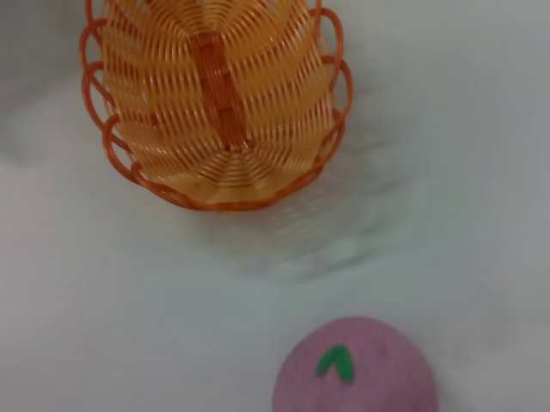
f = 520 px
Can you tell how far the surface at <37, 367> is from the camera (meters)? Looks like 0.242m.
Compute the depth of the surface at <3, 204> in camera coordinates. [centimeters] I'd estimate 27.4cm.
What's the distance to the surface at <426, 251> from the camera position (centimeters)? 26.0cm from the camera.
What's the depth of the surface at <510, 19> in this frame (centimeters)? The surface at <510, 19> sits about 31.4cm away.
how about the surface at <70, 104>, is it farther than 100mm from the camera Yes
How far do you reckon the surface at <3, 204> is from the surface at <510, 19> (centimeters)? Best guess: 30.5cm.
